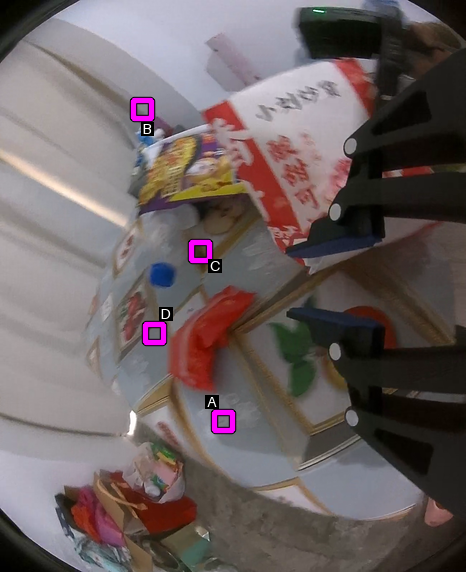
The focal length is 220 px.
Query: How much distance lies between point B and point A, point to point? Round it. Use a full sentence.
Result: The direct distance between point B and point A works out to 182 centimeters.
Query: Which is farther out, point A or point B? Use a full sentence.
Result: Of the two, point A and point B, the farther is point B.
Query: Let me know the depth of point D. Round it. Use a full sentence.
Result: In this image, the depth of point D is roughly 26 centimeters.
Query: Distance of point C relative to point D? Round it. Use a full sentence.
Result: The Euclidean distance from point D to point C measures 12 centimeters.
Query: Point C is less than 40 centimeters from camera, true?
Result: Yes.
